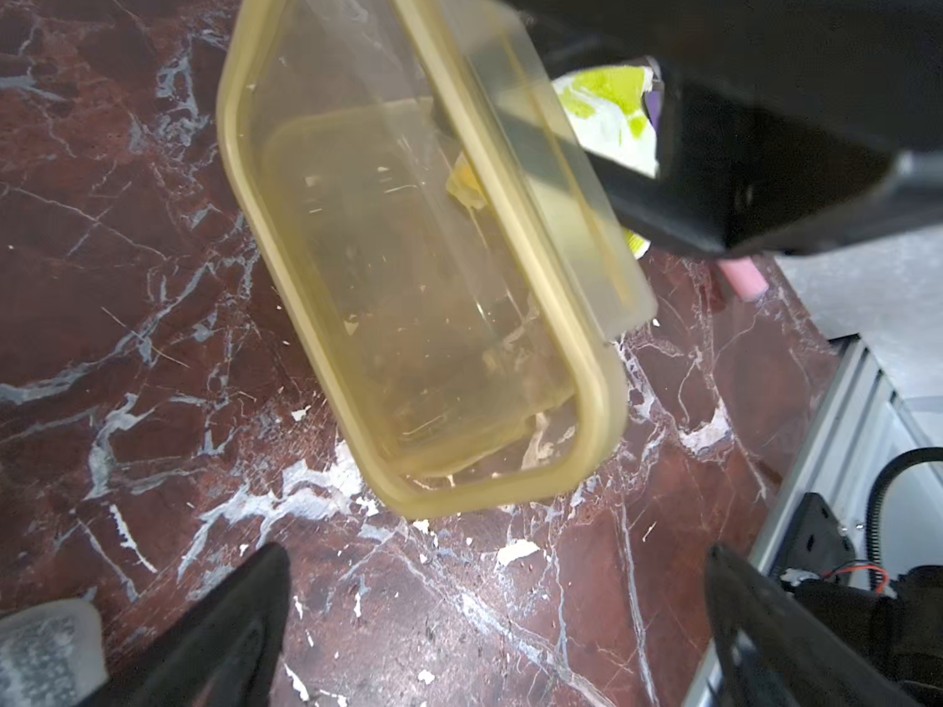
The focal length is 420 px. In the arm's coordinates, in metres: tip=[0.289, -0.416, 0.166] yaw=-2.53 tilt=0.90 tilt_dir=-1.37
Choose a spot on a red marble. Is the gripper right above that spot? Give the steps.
Red marble: pixel (107, 375)
Going straight down, the gripper lands at: (371, 520)
Offset right in the picture: about -0.123 m
Offset up in the picture: about 0.061 m
Picture right, in the arm's axes = (cos(yaw), sin(yaw)) = (cos(-2.53), sin(-2.53)) = (-0.819, -0.574)
Picture up, in the arm's axes = (-sin(yaw), cos(yaw)) = (0.574, -0.819)
Move = offset right * picture right + offset up * picture up = -0.123 * (-0.819, -0.574) + 0.061 * (0.574, -0.819) = (0.136, 0.021) m
Target = tip + move = (0.289, -0.416) + (0.136, 0.021) = (0.425, -0.395) m
Length of the move = sqrt(0.136^2 + 0.021^2) = 0.138 m
Lined up (within 0.02 m)? 0.138 >= 0.02, so no
